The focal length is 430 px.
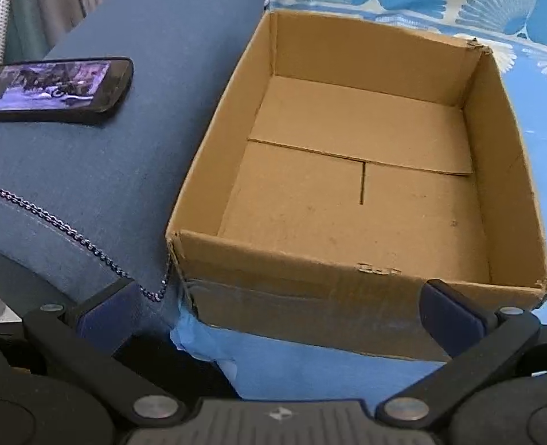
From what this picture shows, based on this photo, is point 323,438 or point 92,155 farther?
point 92,155

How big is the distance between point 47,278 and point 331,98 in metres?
0.400

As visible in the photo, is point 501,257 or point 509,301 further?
point 501,257

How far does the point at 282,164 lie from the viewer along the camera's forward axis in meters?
0.459

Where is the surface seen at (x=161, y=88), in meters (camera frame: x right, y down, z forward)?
(-0.103, -0.121, 0.369)

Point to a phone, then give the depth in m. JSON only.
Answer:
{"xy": [53, 90], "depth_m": 0.314}

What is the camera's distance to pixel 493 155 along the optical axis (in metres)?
0.401

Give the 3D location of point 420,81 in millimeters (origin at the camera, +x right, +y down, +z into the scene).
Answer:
(189, -178, 503)

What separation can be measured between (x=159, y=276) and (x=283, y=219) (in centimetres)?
13.4

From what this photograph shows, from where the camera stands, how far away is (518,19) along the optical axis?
2.030ft

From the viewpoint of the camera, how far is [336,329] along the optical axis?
1.103 feet

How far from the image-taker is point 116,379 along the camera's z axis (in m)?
0.070

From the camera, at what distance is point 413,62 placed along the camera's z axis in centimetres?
48.4

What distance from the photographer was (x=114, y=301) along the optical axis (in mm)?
118

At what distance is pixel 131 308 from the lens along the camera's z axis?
12.9cm

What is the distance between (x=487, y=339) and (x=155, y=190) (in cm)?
30.6

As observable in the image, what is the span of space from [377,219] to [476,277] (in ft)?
0.380
